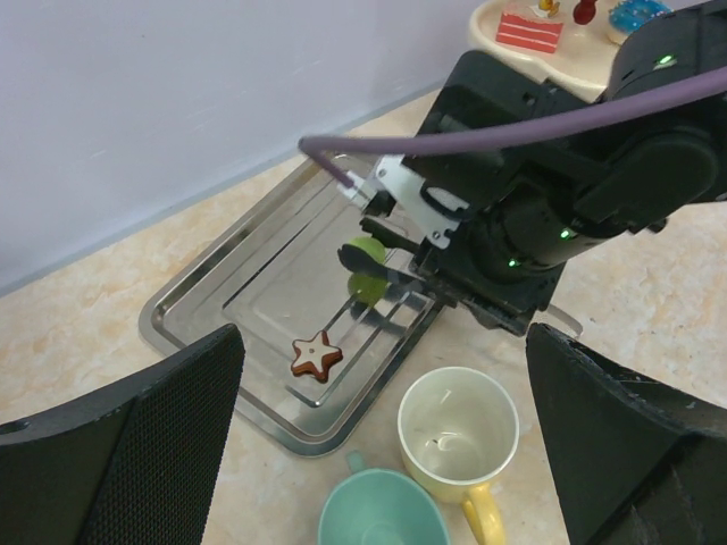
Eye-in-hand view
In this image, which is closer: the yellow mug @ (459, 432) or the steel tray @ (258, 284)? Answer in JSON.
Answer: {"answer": "yellow mug"}
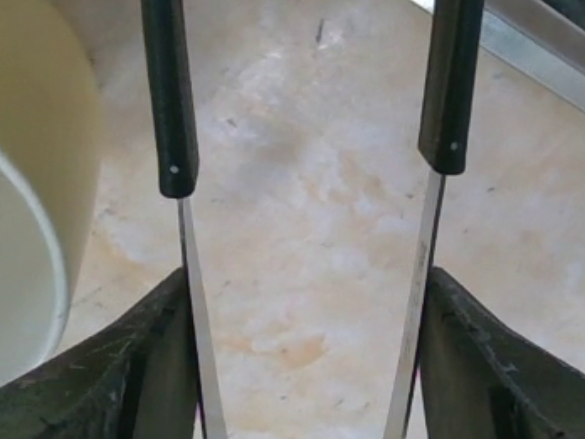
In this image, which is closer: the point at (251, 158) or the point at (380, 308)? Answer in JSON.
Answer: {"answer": "point at (251, 158)"}
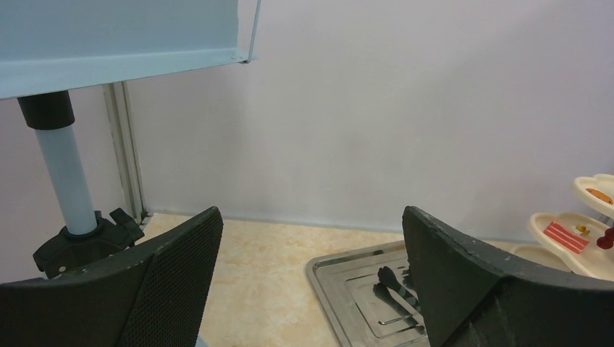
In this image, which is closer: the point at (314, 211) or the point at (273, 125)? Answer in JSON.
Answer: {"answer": "point at (273, 125)"}
